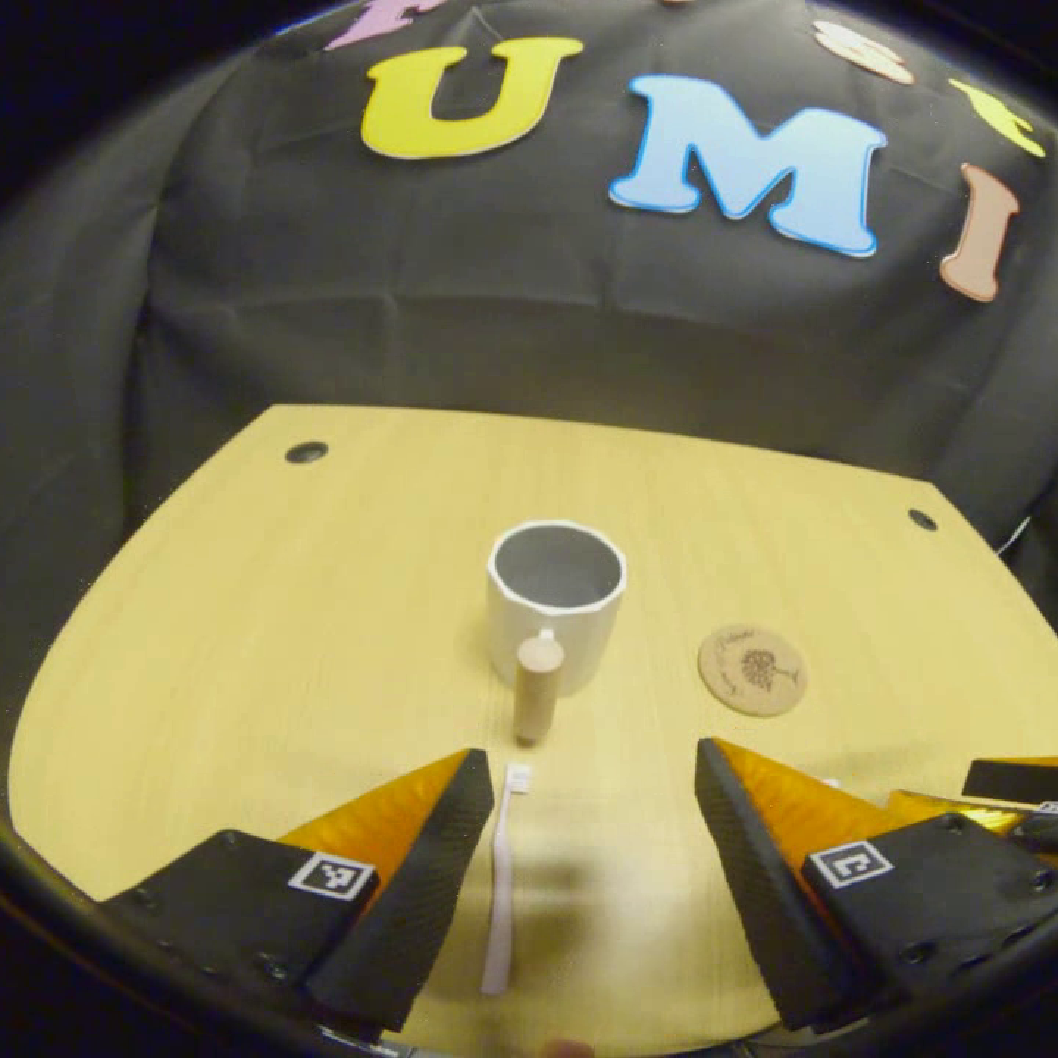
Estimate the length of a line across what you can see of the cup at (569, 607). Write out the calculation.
Real span ≈ 7.2 cm
Opposite edges: (488, 593), (615, 616)
Apparent span = √((615 − 488)² + (616 − 593)²) = 129 px
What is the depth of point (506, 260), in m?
0.532
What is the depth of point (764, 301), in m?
0.550
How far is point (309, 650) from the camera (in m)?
0.296
